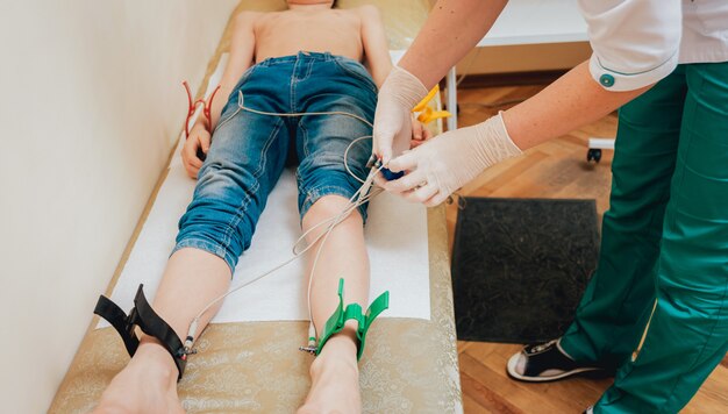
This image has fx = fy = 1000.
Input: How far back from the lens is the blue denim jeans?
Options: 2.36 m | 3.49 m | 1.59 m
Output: 1.59 m
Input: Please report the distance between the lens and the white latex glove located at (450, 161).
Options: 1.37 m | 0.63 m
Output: 1.37 m
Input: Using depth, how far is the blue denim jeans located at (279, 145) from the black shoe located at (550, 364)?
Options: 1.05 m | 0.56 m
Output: 0.56 m
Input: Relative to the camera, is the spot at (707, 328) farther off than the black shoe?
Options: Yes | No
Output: No
